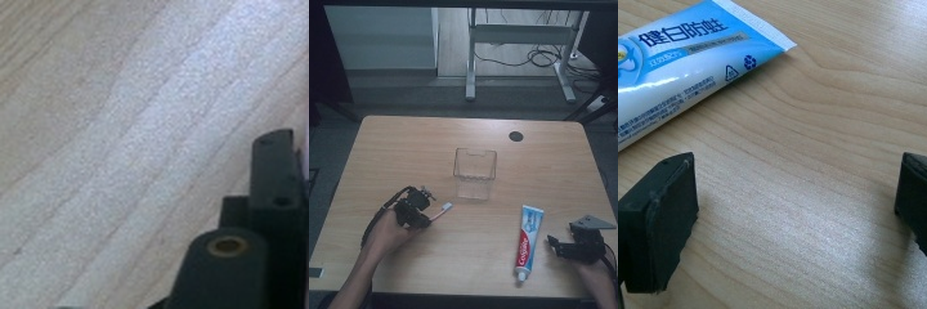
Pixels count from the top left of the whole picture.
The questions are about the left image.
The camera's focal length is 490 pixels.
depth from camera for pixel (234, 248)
7 cm.
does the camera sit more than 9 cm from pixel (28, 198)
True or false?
True.
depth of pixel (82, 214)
12 cm.
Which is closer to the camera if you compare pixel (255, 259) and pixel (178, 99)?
Pixel (255, 259).
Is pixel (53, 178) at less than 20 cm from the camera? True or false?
True.
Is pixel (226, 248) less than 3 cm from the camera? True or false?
False.
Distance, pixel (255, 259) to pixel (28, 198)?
7 cm.
